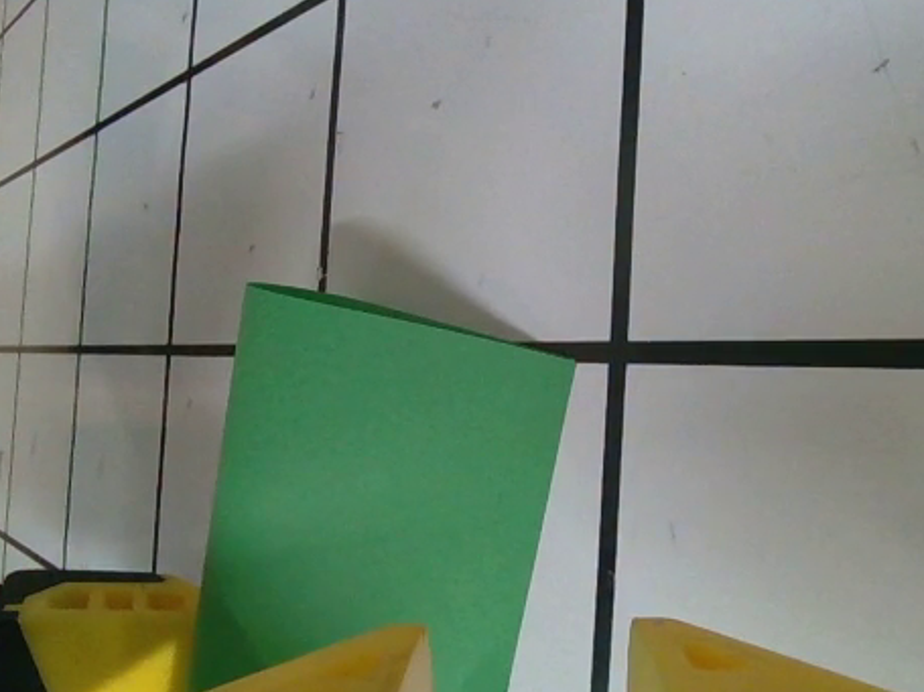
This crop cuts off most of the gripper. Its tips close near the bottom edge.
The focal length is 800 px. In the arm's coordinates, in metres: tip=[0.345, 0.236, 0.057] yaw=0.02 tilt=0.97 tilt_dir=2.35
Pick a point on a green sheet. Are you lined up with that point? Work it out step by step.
Green sheet: at (390, 449)
Going straight down, the gripper lands at: (731, 621)
Error right in the picture ≈ -0.068 m
Error up in the picture ≈ 0.031 m
Picture right, in the arm's axes = (cos(yaw), sin(yaw)) = (cos(0.02), sin(0.02)) = (1.000, 0.020)
Picture up, in the arm's axes = (-sin(yaw), cos(yaw)) = (-0.020, 1.000)
Move = error right × picture right + error up × picture up = -0.068 × (1.000, 0.020) + 0.031 × (-0.020, 1.000) = (-0.069, 0.030) m
Goal = tip + move = (0.345, 0.236) + (-0.069, 0.030) = (0.276, 0.266) m
Length of the move = √((-0.069)² + 0.030²) = 0.075 m
Lined up (within 0.02 m)? 0.075 ≥ 0.02, so no
